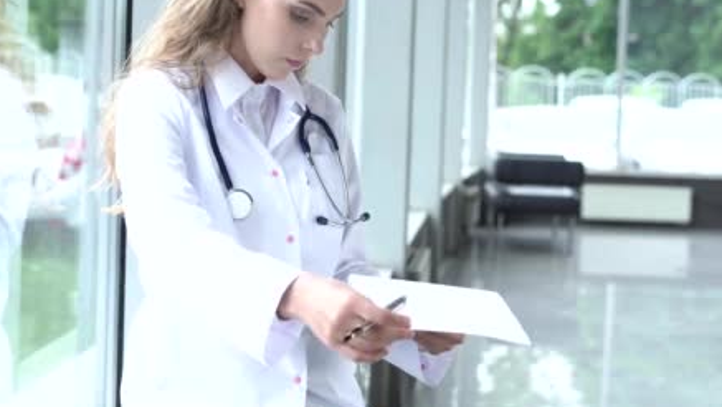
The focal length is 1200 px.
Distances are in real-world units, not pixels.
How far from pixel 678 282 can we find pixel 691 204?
190 inches

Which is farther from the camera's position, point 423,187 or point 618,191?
point 618,191

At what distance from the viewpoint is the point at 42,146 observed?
261cm

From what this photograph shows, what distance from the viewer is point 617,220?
14.1 metres

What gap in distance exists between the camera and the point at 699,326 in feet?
24.4

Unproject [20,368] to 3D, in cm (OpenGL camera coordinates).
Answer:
(-73, -35, -257)

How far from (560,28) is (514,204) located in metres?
3.45

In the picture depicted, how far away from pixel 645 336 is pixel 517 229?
6449 millimetres

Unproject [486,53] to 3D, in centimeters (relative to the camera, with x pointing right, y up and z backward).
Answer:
(145, 173, -1383)

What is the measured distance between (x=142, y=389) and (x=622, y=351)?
5.23m

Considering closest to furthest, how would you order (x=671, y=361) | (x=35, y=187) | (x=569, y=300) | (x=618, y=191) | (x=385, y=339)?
(x=385, y=339) → (x=35, y=187) → (x=671, y=361) → (x=569, y=300) → (x=618, y=191)

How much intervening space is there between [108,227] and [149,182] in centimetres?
142

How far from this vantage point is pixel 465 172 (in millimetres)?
12821

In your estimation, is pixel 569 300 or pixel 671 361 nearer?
pixel 671 361

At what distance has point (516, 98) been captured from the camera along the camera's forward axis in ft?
46.7

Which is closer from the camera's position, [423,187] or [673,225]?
[423,187]

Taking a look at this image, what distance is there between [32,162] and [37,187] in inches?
3.2

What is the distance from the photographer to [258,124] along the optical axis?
1.76 metres

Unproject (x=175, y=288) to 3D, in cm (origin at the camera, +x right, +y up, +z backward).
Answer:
(-23, -11, -152)

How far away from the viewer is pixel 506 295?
8368 mm

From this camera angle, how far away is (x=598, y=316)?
25.2 ft

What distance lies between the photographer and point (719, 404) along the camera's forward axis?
5377 mm

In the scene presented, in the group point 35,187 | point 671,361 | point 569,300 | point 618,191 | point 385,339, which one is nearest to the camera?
point 385,339
